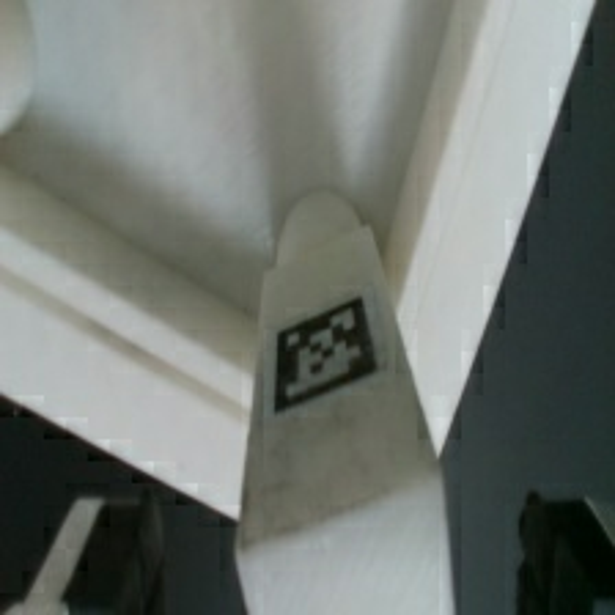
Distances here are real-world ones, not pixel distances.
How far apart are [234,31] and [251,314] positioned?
5.5 centimetres

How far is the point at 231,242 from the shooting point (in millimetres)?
153

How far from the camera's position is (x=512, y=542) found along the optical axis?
0.192 meters

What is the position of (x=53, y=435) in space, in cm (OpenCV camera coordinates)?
(-10.0, 2.9, 16.8)

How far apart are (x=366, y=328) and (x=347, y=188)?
6.5cm

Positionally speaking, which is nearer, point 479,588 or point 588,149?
point 588,149

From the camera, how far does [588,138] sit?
0.154 metres

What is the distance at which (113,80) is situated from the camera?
0.140 metres

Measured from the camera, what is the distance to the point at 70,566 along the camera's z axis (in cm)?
7.0

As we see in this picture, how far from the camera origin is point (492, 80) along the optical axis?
11.8 centimetres

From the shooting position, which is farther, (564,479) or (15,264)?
(564,479)

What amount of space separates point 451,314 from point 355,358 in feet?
0.192

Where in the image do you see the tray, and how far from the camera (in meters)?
[166, 166], 0.146 meters

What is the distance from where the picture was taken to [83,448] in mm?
170

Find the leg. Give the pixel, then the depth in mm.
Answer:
[336,385], 82 mm

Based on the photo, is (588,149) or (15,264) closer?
(15,264)

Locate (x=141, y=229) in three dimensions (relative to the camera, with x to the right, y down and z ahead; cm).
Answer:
(-5.9, -1.4, 15.1)

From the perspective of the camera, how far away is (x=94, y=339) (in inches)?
5.19

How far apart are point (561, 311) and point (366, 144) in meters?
0.087
